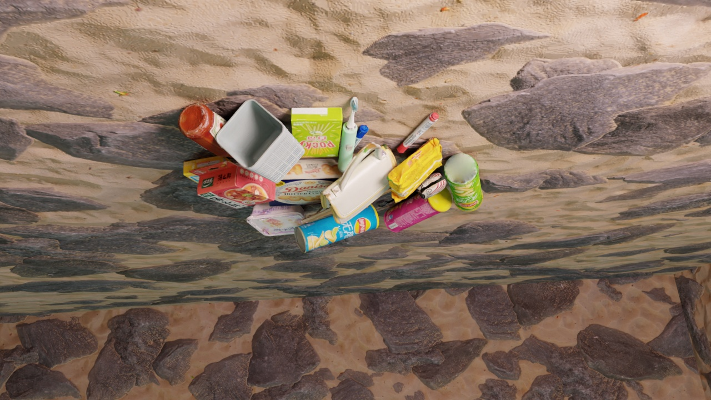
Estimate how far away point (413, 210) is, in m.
1.272
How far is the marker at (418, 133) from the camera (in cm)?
94.0
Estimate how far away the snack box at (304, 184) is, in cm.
111.3
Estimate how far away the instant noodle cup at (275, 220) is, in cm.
130.4
